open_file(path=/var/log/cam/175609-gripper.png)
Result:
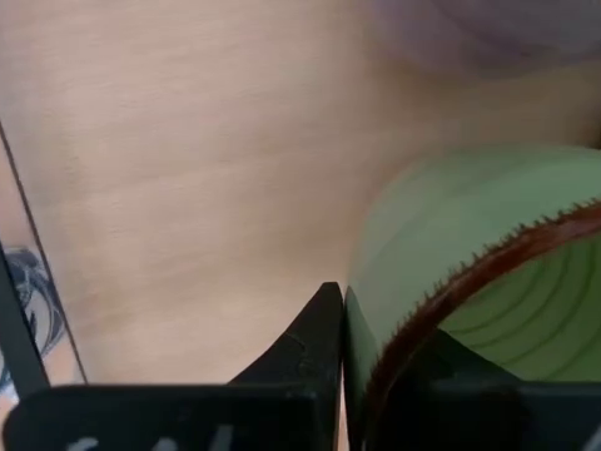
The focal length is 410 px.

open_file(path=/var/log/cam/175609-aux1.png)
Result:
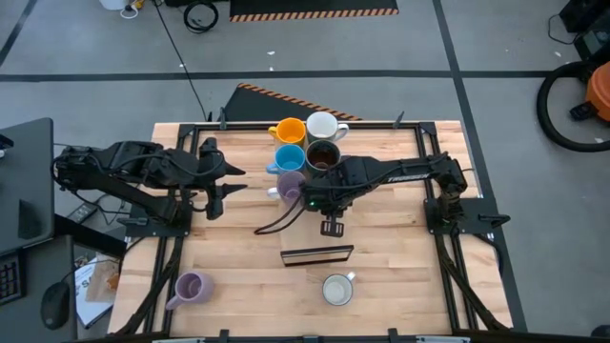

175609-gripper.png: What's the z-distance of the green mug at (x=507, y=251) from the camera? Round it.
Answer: 6 cm
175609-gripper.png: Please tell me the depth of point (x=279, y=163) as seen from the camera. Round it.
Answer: 16 cm
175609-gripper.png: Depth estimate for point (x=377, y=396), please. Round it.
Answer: 7 cm
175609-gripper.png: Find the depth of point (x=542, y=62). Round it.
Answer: 16 cm
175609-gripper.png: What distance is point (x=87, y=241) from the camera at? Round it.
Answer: 16 cm
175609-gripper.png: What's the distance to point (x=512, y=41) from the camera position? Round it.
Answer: 16 cm
